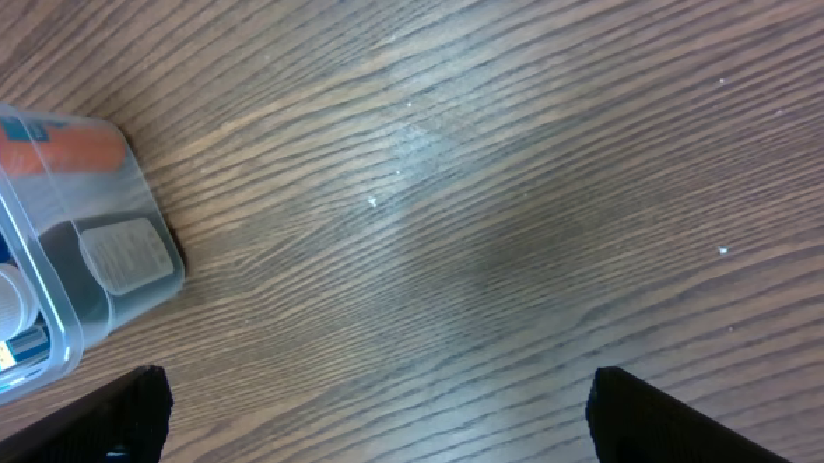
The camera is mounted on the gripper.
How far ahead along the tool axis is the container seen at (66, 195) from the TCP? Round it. Still 12 cm.
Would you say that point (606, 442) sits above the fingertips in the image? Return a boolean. False.
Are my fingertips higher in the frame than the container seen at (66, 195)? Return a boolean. False.
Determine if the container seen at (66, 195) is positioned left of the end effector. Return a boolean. True
